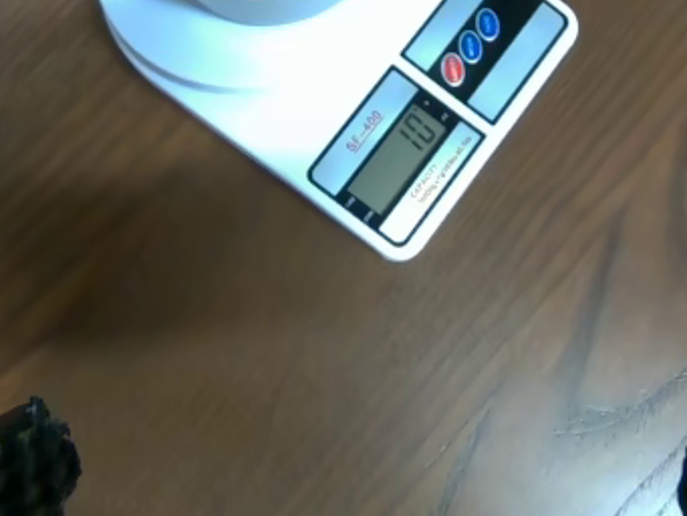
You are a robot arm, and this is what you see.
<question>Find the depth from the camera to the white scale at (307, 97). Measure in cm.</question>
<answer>29.8 cm</answer>
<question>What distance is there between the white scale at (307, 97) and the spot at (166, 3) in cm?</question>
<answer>7.5 cm</answer>
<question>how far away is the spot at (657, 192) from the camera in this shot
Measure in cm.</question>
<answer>30.6 cm</answer>
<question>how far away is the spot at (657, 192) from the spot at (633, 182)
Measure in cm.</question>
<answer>1.2 cm</answer>
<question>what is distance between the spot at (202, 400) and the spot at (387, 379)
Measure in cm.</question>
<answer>8.5 cm</answer>
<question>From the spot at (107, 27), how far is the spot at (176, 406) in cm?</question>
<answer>19.3 cm</answer>
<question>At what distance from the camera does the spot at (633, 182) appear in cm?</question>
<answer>30.8 cm</answer>
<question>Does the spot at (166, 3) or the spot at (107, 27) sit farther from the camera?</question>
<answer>the spot at (107, 27)</answer>
